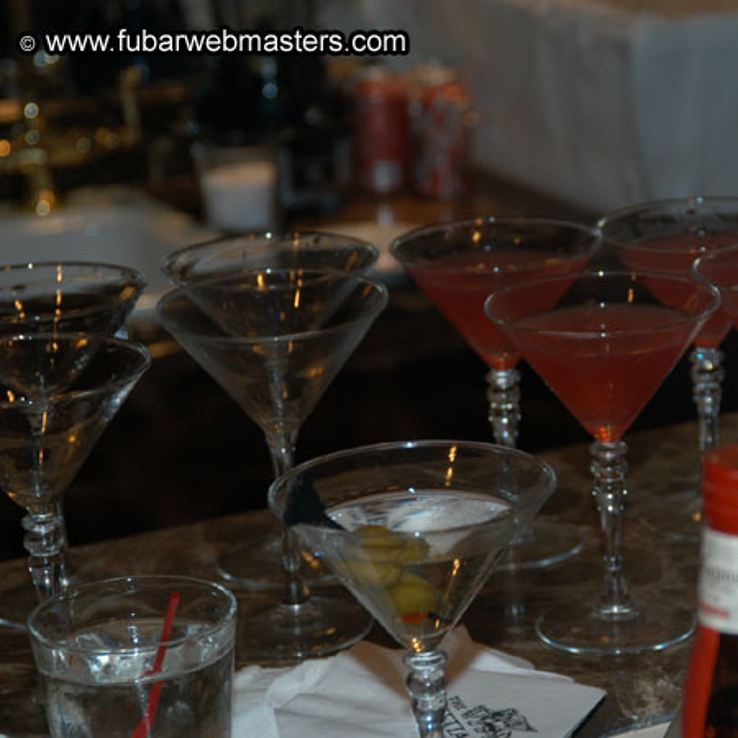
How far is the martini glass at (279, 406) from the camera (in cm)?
164.6
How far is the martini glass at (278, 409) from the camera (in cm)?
154.9
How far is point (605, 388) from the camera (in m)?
1.475
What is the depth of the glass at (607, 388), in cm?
153.4
